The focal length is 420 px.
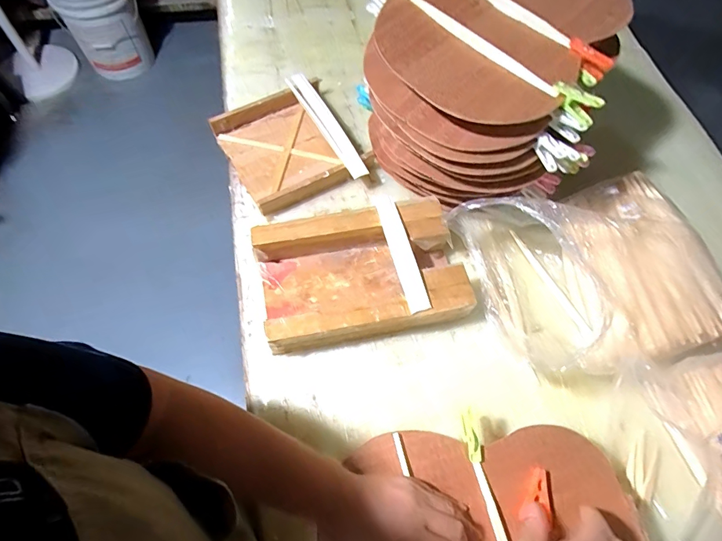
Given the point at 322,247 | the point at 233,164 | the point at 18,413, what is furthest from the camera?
the point at 233,164

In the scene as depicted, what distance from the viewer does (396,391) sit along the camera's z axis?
0.584 m

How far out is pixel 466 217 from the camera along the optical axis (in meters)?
0.599

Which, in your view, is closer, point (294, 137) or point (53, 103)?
point (294, 137)

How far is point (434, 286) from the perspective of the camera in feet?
1.785

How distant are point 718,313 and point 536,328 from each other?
0.704ft

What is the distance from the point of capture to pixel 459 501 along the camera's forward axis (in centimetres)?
43.3

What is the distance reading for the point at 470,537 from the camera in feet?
1.365

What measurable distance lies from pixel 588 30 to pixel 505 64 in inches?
4.77

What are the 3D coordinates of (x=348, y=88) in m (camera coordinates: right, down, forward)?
(-0.023, -0.335, 0.768)

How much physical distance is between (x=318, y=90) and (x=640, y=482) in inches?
29.38

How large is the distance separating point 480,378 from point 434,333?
0.087 m

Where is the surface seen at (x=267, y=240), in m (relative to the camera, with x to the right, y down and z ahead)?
(-0.125, -0.040, 0.560)

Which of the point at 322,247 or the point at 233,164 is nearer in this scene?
the point at 322,247

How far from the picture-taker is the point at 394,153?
1.891 ft

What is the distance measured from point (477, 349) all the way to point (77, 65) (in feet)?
8.072

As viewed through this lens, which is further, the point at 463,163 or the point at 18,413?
the point at 463,163

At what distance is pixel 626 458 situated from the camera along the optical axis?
0.510 metres

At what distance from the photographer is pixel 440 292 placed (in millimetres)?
539

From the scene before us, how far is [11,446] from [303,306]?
0.394m

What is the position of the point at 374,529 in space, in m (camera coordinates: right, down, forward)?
(0.012, 0.236, 0.378)

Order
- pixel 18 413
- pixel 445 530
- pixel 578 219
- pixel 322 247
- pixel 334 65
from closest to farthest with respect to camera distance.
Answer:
pixel 18 413 < pixel 445 530 < pixel 578 219 < pixel 322 247 < pixel 334 65

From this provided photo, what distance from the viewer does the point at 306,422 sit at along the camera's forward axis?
0.521m
